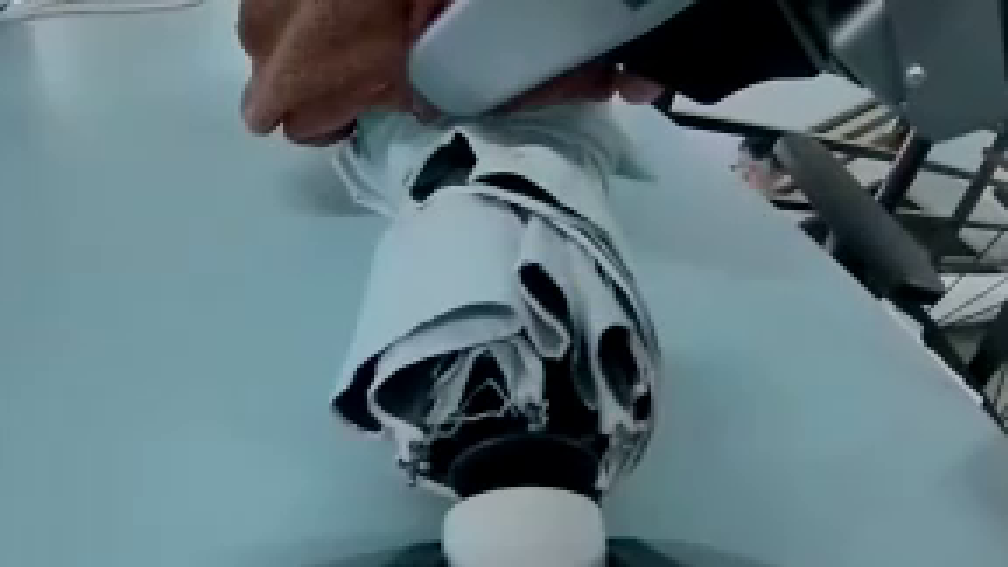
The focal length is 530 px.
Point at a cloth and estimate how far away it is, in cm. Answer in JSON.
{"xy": [505, 320], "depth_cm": 10.1}
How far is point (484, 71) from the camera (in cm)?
12.1
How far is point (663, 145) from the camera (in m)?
0.375
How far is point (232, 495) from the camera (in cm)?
11.1
